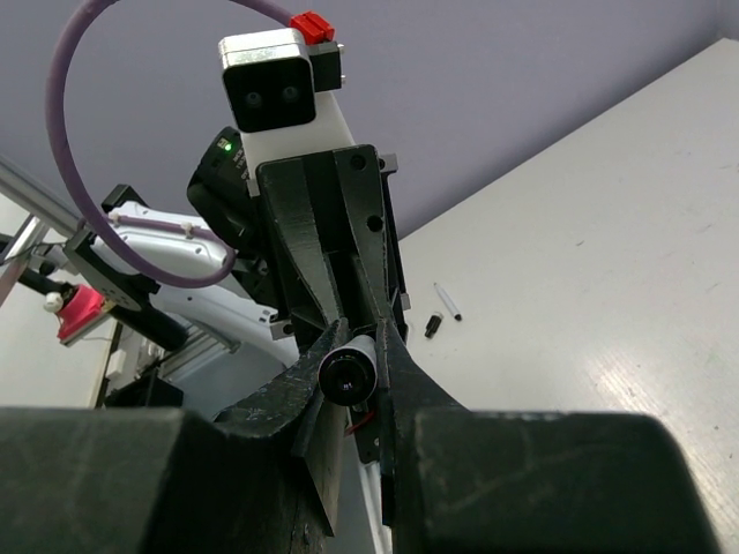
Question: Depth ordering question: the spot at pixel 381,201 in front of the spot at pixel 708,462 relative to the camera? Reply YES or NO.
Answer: YES

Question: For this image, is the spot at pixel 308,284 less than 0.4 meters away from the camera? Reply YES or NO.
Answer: YES

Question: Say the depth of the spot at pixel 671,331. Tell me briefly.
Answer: About 0.492 meters.

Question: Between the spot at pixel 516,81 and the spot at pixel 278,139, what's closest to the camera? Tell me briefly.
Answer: The spot at pixel 278,139 is closer.

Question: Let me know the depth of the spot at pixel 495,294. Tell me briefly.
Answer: Somewhere near 0.645 meters.

